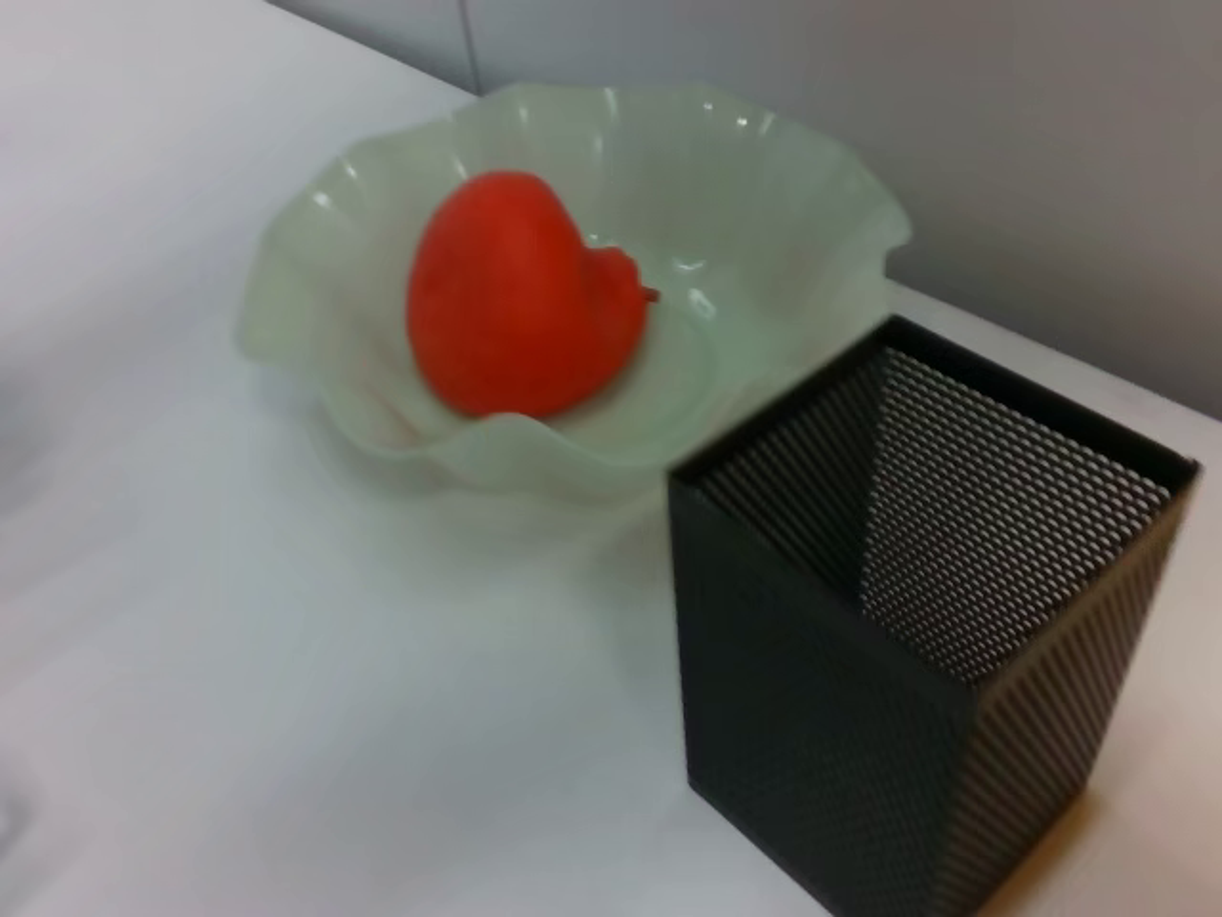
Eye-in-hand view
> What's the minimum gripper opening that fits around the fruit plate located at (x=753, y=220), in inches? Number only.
8.0
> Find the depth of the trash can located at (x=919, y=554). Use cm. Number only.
28.7
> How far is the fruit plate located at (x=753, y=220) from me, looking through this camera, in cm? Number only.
43.5
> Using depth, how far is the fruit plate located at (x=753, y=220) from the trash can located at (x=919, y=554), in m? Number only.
0.188
